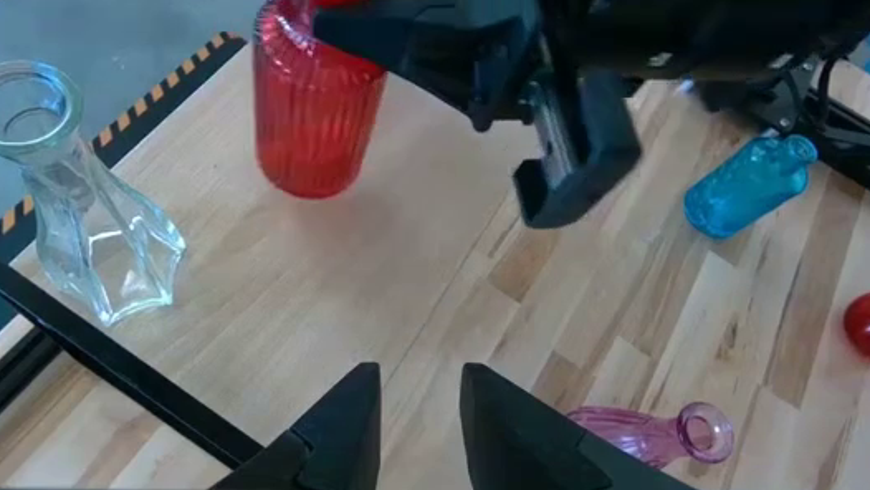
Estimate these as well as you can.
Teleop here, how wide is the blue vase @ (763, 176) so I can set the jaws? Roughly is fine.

Around 61 mm.

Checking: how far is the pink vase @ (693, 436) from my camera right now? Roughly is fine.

Around 305 mm.

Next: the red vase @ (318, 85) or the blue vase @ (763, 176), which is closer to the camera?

The red vase.

